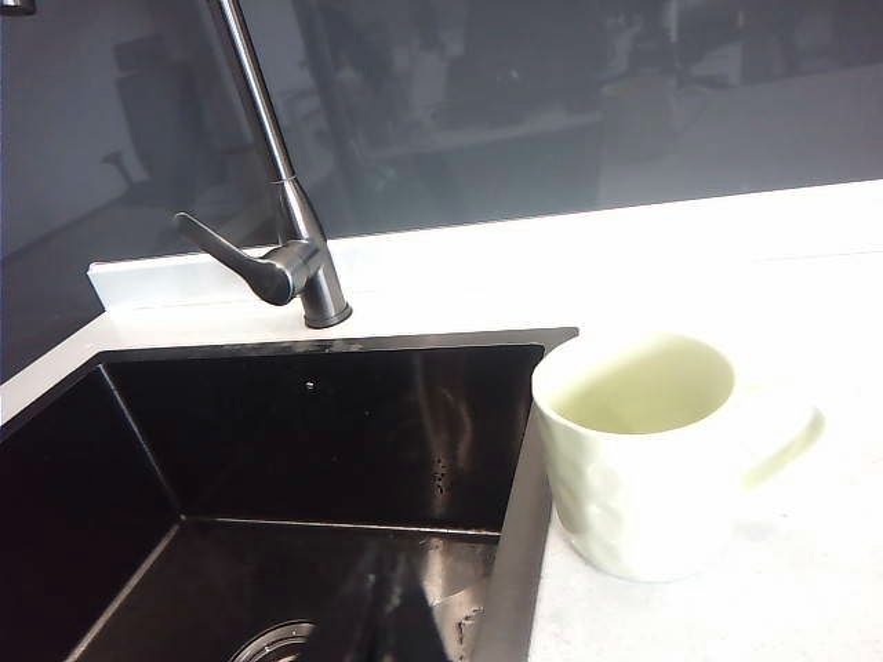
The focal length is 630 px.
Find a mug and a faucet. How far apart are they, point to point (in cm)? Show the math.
Mug: pixel (654, 417), depth ≈ 30.9 cm
Faucet: pixel (295, 268), depth ≈ 54.5 cm
Difference across the image ≈ 25.3 cm
Depth difference = 54.5 - 30.9 = 23.6 cm
Total distance = √(difference across the image² + depth difference²) = √(25.3² + 23.6²) = 34.6 cm
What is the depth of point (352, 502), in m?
0.612
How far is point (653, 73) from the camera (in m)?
0.519
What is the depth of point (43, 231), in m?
0.749
